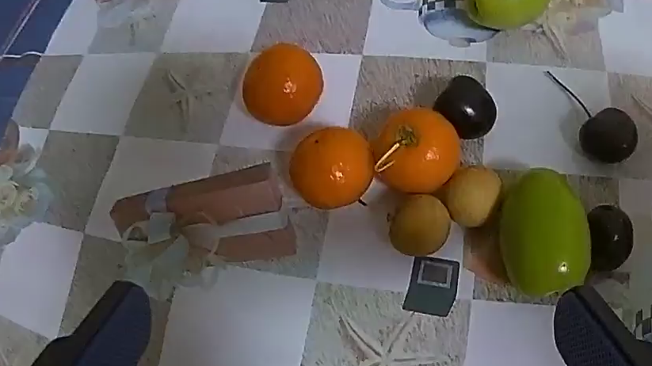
Operator: Rotate the picture so its right edge becomes the top. Is the green mango at (544,234) now below or above the small orange at (284,76)?
Robot: above
Operator: If the small orange at (284,76) were pushed sideways until it fit snugly against the green mango at (544,234), which way would it travel in the photo, right or left?
Robot: right
